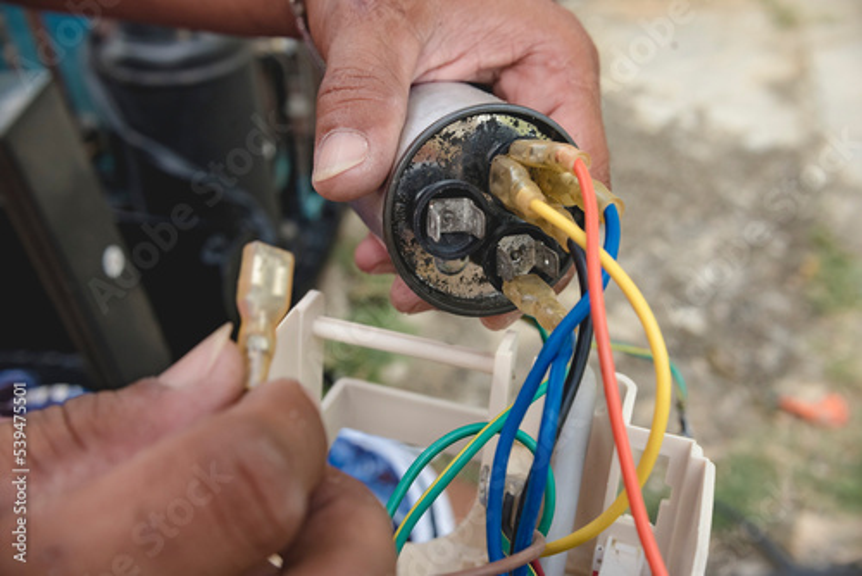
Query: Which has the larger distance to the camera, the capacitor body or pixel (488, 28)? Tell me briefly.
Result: It would be pixel (488, 28).
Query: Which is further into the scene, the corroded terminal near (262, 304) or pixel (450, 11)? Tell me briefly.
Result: Pixel (450, 11), I'd say.
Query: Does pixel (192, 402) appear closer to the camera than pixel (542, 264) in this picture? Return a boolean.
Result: true
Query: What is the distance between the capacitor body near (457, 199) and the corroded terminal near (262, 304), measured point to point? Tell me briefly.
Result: Somewhere around 7.1 cm.
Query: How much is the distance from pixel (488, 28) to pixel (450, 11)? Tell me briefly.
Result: About 1.4 cm apart.
